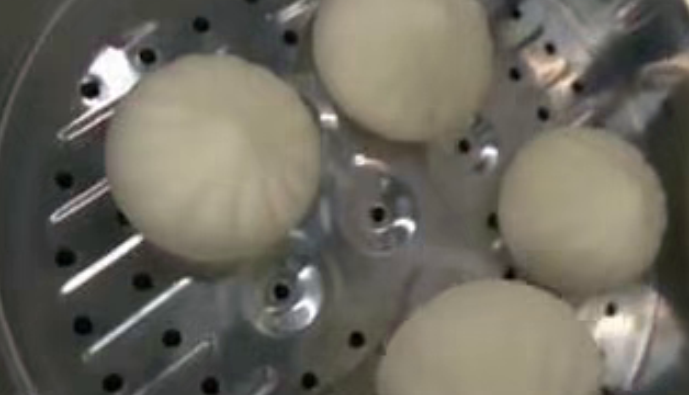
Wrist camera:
[request] Guess how far the spot at (187, 3) is from the lens.
[reply] roughly 30.6 cm
[request] Who's closer to the camera, the spot at (189, 176) or the spot at (93, 95)?
[reply] the spot at (189, 176)
[request] Tell me the distance from the viewpoint to the spot at (29, 235).
[reply] roughly 27.1 cm
[request] How far back from the lens is the spot at (20, 73)?
[reply] roughly 27.4 cm
[request] For this image, determine the depth of the spot at (58, 393).
[reply] roughly 25.7 cm
